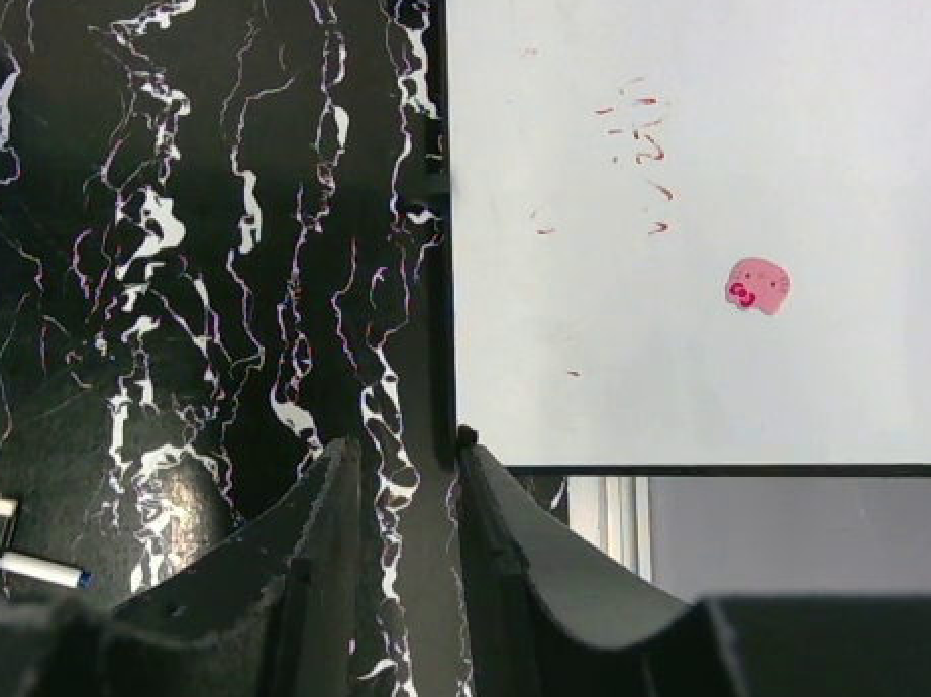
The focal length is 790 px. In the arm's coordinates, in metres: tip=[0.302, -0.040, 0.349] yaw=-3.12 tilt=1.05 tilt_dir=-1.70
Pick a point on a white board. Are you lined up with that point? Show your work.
White board: pixel (824, 33)
Spot straight below the gripper: (277, 476)
Offset right in the picture ≈ 0.231 m
Offset up in the picture ≈ 0.197 m
Picture right, in the arm's axes = (cos(yaw), sin(yaw)) = (cos(-3.12), sin(-3.12)) = (-1.000, -0.022)
Picture up, in the arm's axes = (-sin(yaw), cos(yaw)) = (0.022, -1.000)
Move = offset right × picture right + offset up × picture up = 0.231 × (-1.000, -0.022) + 0.197 × (0.022, -1.000) = (-0.227, -0.202) m
New position = tip + move = (0.302, -0.040) + (-0.227, -0.202) = (0.075, -0.242) m
Length of the move = √((-0.227)² + (-0.202)²) = 0.304 m
Lined up (within 0.02 m)? 0.304 ≥ 0.02, so no
